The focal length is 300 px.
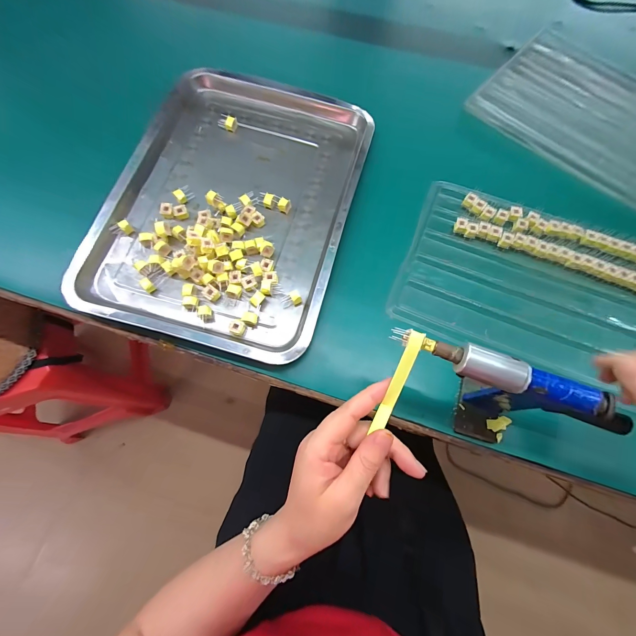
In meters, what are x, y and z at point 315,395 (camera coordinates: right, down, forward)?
(-0.002, 0.086, 0.333)

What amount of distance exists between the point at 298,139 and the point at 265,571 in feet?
1.633

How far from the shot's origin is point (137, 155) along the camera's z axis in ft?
1.302

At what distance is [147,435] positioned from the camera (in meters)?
0.974

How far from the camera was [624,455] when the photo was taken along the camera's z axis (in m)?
0.307

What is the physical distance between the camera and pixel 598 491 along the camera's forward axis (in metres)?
0.840

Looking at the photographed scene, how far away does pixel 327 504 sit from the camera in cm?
21.3

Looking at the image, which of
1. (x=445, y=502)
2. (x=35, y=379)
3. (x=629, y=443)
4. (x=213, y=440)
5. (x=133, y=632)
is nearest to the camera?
(x=133, y=632)

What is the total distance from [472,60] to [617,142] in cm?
25.8

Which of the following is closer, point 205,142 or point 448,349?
point 448,349

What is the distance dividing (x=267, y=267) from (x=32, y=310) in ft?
1.919

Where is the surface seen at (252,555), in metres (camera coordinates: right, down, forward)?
(-0.053, 0.190, 0.242)

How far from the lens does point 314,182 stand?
16.41 inches

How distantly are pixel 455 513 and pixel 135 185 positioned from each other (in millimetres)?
683

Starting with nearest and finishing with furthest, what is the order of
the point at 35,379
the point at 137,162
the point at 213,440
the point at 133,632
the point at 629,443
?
the point at 133,632
the point at 629,443
the point at 137,162
the point at 35,379
the point at 213,440

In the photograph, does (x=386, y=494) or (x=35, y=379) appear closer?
(x=386, y=494)

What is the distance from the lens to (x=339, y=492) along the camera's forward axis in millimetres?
216

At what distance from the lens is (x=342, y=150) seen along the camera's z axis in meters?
0.432

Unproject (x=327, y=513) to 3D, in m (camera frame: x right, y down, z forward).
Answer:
(0.007, 0.137, 0.212)

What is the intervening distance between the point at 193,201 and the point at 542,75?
0.555 meters

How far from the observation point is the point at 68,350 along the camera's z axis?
26.82 inches

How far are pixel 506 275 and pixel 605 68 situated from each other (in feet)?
1.318

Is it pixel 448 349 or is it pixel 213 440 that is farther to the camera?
pixel 213 440
